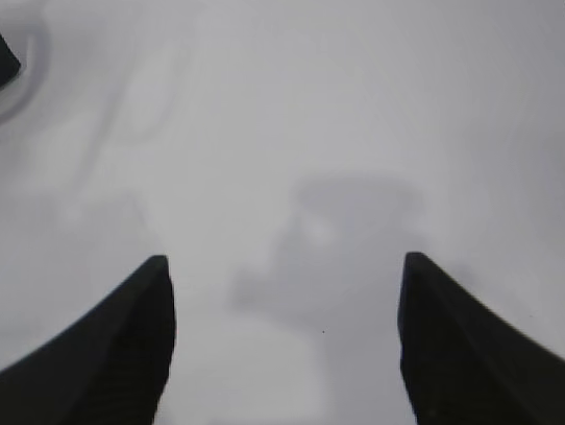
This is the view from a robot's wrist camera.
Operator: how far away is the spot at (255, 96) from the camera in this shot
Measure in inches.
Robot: 18.5in
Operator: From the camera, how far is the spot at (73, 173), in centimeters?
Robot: 41.0cm
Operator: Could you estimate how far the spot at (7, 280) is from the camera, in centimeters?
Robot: 35.8cm
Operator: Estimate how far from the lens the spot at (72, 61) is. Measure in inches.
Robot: 19.0in
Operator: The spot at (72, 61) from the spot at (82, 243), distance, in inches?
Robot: 8.0in
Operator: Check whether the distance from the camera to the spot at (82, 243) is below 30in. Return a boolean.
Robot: True
